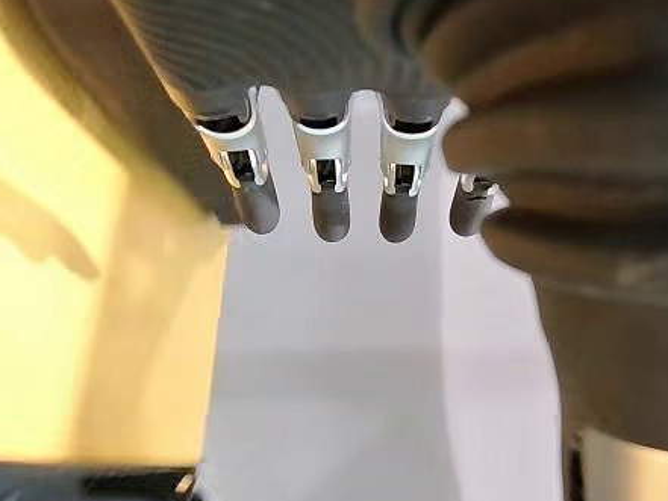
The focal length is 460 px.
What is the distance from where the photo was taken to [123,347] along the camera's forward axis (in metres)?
0.223

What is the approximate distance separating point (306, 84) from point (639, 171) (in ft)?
0.243

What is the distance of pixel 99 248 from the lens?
208mm

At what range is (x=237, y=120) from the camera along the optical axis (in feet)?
0.407

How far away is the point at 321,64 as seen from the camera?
95 millimetres

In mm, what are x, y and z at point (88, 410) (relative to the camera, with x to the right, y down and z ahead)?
(-100, 67, 191)

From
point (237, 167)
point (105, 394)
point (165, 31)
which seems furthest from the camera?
point (105, 394)

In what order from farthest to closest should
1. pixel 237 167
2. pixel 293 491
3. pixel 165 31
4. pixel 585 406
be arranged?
pixel 293 491 → pixel 237 167 → pixel 165 31 → pixel 585 406

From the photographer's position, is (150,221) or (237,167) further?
(150,221)

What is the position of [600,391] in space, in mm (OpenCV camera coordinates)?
(31, 17, 50)

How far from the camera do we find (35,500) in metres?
0.146

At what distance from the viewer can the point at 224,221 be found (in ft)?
1.257

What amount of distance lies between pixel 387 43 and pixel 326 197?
0.088 m

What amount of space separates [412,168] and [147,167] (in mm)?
168

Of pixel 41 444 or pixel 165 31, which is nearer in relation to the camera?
pixel 165 31

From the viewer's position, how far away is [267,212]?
6.83 inches

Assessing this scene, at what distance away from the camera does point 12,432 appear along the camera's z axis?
5.89 inches

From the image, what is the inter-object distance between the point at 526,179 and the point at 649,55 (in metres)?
0.018

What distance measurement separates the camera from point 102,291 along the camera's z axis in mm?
208

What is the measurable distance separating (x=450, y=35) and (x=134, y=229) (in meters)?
0.212

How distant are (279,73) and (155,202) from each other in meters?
0.186

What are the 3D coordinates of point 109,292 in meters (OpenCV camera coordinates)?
(-0.099, 0.020, 0.214)

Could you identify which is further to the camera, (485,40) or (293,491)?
(293,491)
